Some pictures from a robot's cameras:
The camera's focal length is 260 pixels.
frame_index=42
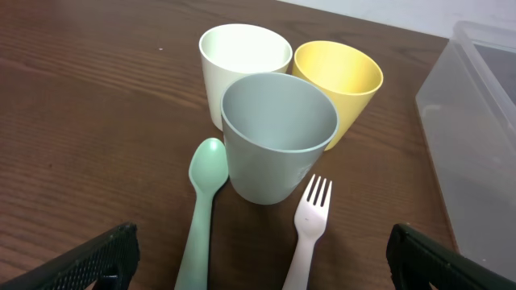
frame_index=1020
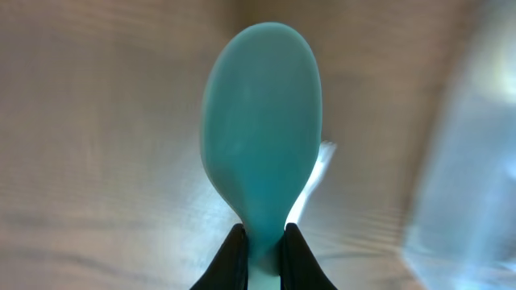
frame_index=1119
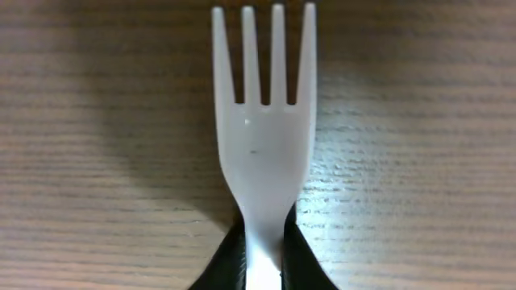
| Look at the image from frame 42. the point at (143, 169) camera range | 22 centimeters |
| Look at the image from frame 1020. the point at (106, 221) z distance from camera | 28 centimeters |
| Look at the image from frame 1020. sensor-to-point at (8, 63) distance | 25 centimeters |
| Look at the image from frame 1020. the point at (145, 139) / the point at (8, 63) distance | 14 centimeters |
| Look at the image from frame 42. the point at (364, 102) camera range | 20 centimeters |
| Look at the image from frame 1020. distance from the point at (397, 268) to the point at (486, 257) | 10 centimeters |
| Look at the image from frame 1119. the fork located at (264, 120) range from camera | 7 centimeters |
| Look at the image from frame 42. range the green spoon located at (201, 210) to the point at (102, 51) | 26 centimeters |
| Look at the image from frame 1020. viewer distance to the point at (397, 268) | 30 centimeters |
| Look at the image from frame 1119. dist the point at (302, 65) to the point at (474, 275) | 12 centimeters |
